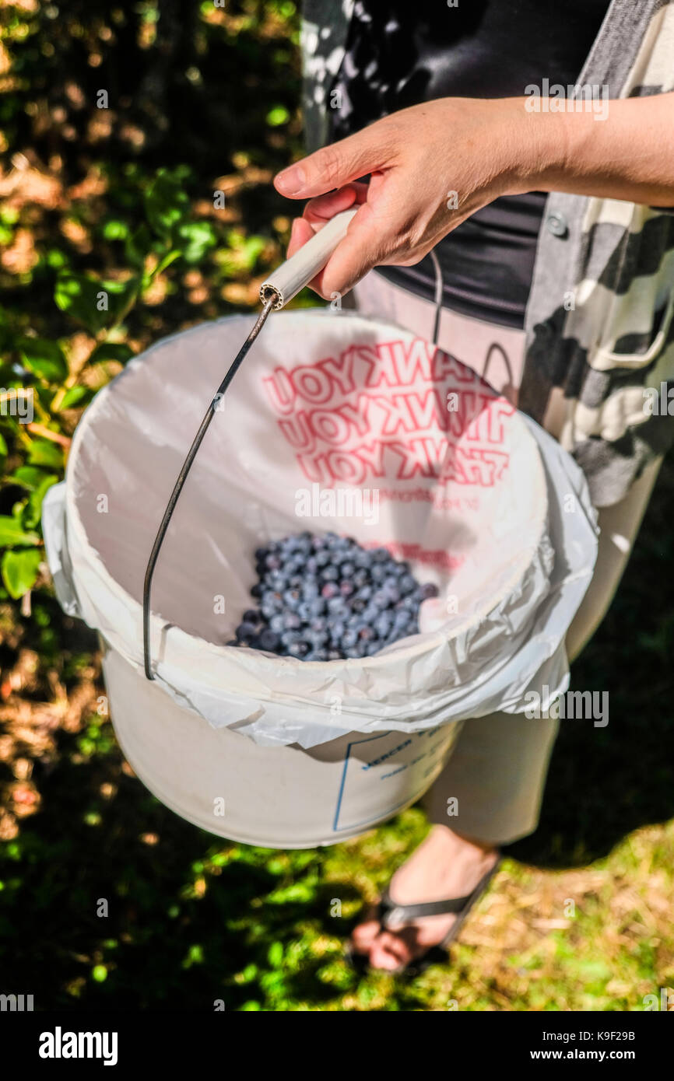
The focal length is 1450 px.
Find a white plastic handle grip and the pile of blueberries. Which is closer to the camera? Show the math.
White plastic handle grip: pixel (307, 260), depth ≈ 89.5 cm
Pile of blueberries: pixel (329, 598), depth ≈ 118.9 cm
Comparison: 89.5 < 118.9
Closer to the camera: white plastic handle grip
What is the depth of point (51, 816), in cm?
135.0
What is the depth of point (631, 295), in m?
1.037
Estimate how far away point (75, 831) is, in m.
1.345
